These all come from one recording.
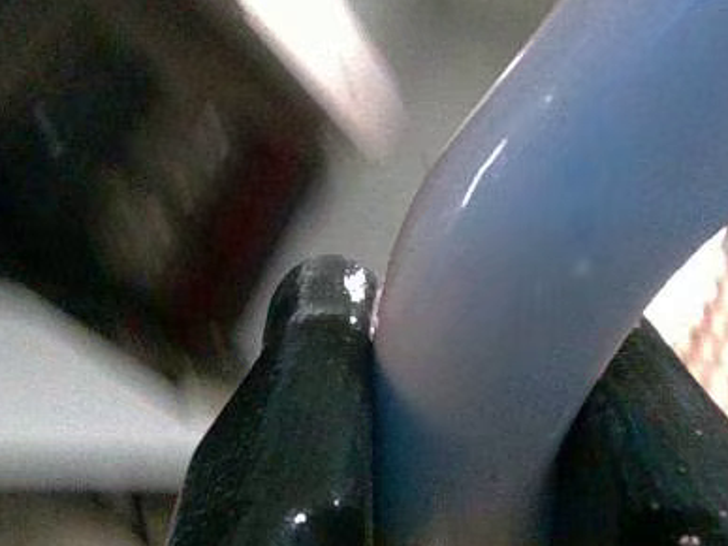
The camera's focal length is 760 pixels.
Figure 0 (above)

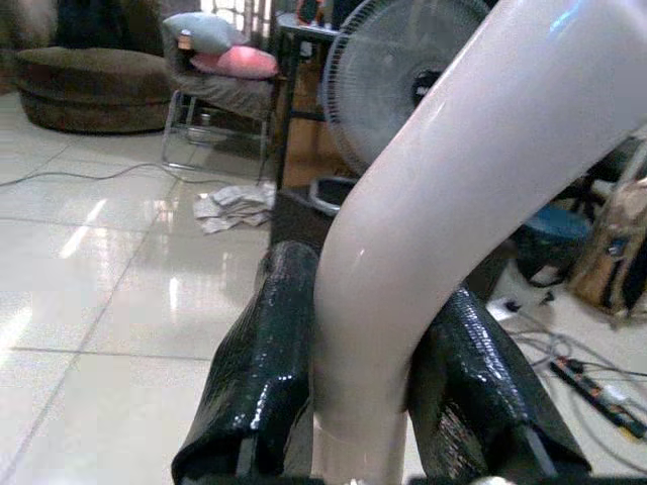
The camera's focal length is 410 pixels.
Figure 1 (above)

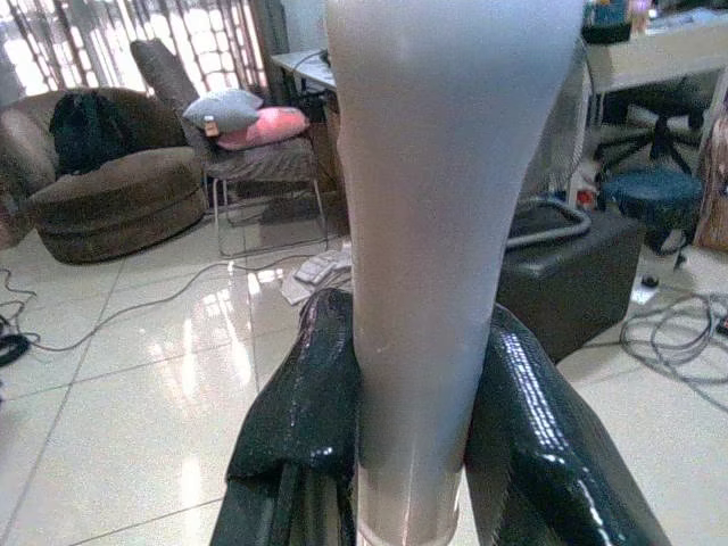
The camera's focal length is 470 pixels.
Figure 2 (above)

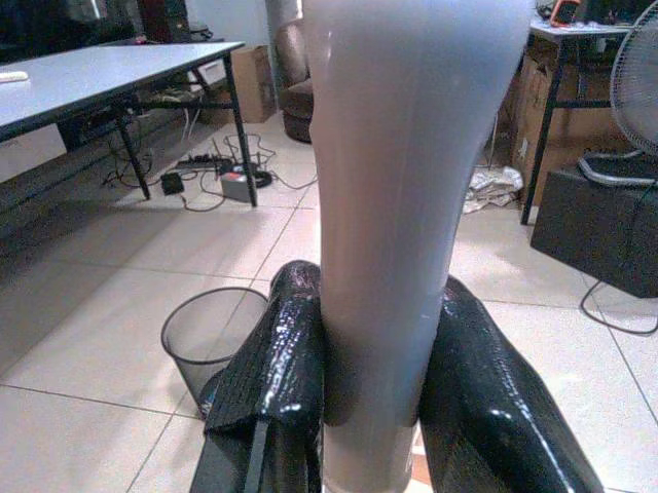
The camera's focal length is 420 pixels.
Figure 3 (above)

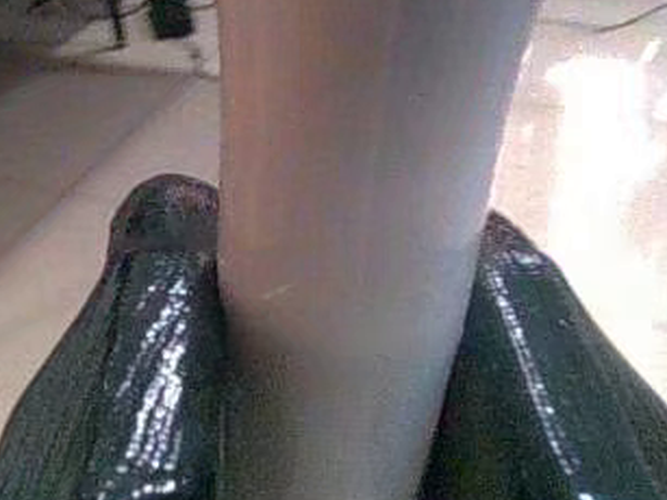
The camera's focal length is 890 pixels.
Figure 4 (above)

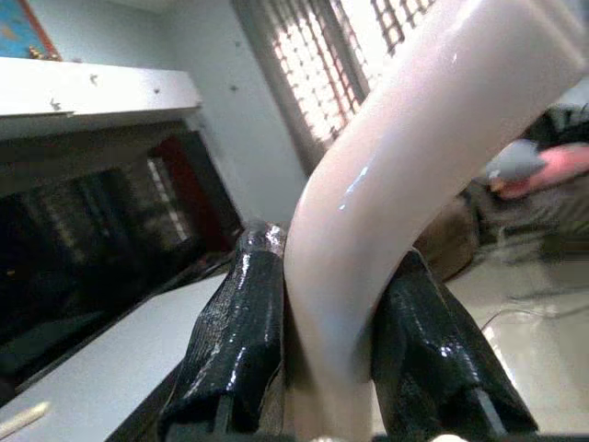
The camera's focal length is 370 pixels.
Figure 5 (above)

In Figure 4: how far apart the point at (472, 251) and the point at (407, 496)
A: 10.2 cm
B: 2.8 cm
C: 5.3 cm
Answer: B
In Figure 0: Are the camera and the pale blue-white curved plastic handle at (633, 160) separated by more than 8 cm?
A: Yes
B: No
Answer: B
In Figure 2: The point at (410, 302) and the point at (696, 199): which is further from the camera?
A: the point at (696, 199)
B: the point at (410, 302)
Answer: A
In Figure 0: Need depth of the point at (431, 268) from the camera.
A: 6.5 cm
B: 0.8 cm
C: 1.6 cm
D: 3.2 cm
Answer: A
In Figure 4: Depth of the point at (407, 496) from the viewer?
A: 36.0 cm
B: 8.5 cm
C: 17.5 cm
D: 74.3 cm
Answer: B
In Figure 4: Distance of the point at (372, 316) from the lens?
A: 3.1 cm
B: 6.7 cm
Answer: B
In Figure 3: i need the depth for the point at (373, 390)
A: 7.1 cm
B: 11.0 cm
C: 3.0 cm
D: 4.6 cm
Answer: A
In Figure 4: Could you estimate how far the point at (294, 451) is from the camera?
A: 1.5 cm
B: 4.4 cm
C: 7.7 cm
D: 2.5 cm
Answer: C
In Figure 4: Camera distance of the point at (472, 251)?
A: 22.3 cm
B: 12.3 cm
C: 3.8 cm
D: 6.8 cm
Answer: D
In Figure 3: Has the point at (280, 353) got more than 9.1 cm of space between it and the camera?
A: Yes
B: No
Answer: B
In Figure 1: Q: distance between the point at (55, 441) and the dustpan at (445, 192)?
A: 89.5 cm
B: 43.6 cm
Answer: A
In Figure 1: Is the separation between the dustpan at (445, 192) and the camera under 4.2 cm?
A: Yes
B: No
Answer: B
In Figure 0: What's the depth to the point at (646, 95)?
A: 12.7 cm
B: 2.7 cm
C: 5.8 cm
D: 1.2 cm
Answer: C
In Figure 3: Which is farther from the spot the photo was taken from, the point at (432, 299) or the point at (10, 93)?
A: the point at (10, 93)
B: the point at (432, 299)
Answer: A
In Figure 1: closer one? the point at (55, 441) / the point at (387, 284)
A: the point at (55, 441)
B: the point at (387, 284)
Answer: B
